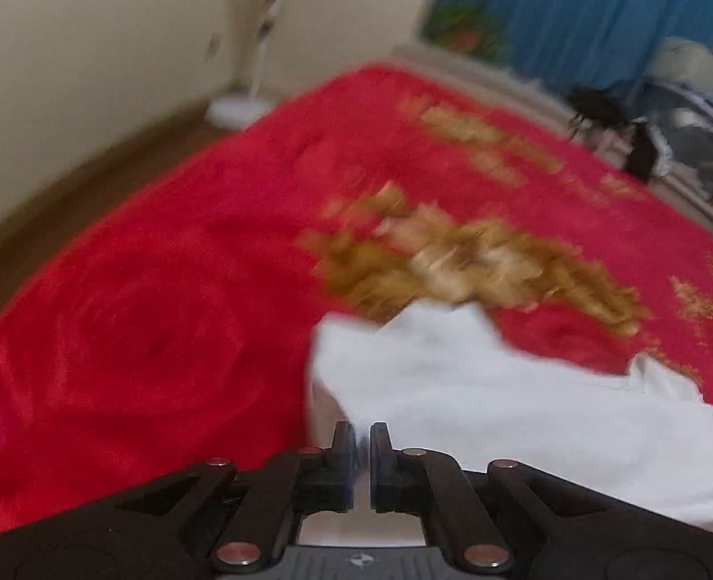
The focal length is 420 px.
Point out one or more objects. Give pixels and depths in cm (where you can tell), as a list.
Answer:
- small white shirt [517, 405]
- red flowered bedspread [149, 319]: 28.3 cm

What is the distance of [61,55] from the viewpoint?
85.8cm

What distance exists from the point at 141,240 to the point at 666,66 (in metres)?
2.689

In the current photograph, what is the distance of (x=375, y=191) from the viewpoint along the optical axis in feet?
1.757

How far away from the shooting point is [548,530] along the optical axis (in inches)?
2.34

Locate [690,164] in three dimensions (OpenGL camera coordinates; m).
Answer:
(1.735, 0.711, -1.620)

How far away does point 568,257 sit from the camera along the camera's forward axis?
58.0 cm

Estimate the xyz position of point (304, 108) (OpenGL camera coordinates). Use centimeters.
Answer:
(-9.7, 33.9, -72.9)

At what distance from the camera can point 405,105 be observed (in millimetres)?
935

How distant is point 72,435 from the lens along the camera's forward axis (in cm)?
20.1

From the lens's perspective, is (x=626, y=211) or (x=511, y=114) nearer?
(x=626, y=211)

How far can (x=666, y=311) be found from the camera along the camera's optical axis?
58.5cm

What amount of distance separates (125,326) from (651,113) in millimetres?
2644

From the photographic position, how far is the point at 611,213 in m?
0.870

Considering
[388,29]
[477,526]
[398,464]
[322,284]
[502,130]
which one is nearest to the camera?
[477,526]

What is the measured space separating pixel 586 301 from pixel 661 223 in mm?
871

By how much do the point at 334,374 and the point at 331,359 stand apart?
0.015 meters

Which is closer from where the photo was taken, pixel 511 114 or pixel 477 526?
pixel 477 526
